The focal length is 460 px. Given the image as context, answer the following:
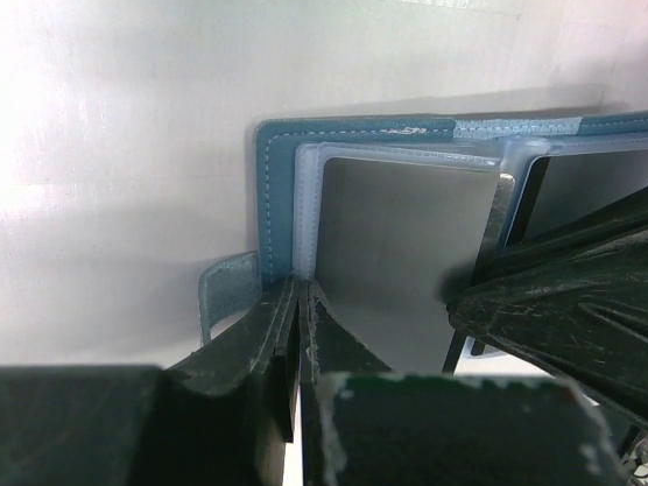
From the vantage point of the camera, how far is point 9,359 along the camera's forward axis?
129 mm

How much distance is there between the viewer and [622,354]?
0.123m

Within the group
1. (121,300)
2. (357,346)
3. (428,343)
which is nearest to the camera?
(357,346)

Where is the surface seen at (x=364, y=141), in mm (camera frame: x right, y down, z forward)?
(11, -29, 129)

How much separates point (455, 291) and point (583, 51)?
0.091 meters

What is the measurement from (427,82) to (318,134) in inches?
1.50

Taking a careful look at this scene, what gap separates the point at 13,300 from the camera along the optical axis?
0.396 ft

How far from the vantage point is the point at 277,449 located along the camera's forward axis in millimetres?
97

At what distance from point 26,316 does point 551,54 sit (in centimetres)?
17.8

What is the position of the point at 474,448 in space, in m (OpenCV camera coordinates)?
(0.010, 0.014, 0.031)

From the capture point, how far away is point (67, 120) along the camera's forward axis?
0.105 meters

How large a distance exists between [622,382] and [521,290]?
0.036 metres

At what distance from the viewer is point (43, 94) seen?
0.100 metres

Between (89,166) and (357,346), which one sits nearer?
(357,346)

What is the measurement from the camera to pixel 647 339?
4.65 inches

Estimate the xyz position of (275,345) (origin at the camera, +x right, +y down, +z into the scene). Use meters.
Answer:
(-0.010, 0.020, 0.090)

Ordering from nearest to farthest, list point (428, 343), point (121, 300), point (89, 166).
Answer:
point (89, 166), point (121, 300), point (428, 343)

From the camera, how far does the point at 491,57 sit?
13.9 cm

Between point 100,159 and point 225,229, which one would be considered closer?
point 100,159

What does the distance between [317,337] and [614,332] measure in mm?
84

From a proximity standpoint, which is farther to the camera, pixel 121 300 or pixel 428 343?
pixel 428 343

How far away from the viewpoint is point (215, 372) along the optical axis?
0.073 metres

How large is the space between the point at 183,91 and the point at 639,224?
0.409 feet
